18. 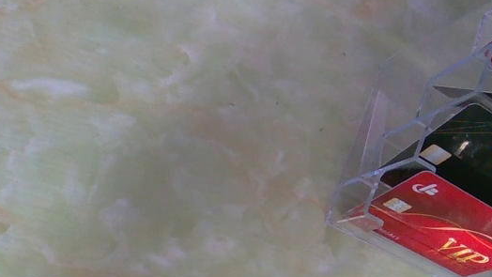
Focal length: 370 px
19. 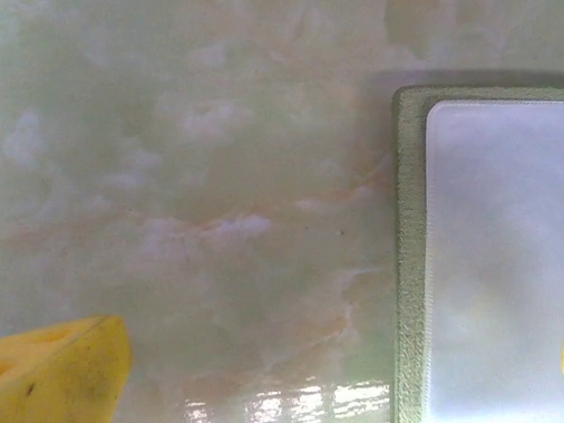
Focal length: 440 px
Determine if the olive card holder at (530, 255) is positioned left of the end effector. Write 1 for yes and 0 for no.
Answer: 0
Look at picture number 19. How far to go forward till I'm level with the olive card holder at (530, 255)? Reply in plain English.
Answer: 2.8 centimeters ahead.
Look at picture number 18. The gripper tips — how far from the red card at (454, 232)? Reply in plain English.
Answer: The gap is 13.4 centimeters.
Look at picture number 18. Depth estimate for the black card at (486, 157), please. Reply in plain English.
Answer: About 15.5 centimeters.
